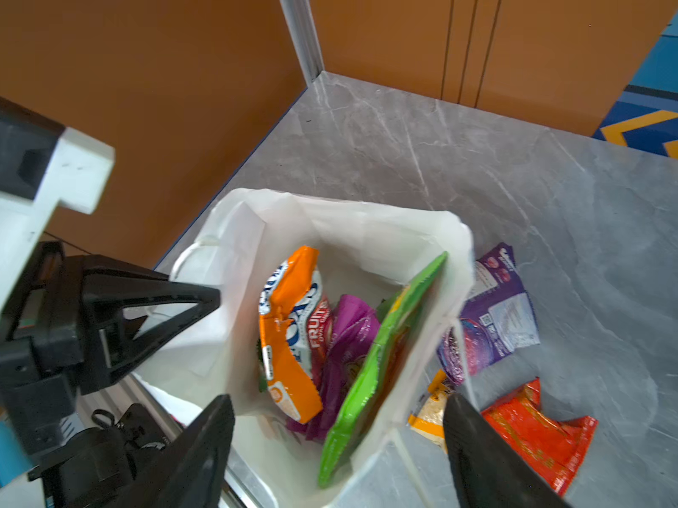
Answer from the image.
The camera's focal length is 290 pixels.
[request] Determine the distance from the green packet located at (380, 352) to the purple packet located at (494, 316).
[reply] I'd say 24.0 centimeters.
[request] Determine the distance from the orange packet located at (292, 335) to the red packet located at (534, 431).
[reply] I'd say 28.7 centimeters.
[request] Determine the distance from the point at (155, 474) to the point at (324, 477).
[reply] I'd say 15.4 centimeters.
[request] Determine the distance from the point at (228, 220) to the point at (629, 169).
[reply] I'd say 59.4 centimeters.
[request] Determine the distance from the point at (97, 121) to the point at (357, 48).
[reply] I'd say 52.0 centimeters.
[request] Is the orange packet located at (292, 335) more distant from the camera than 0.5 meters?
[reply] No
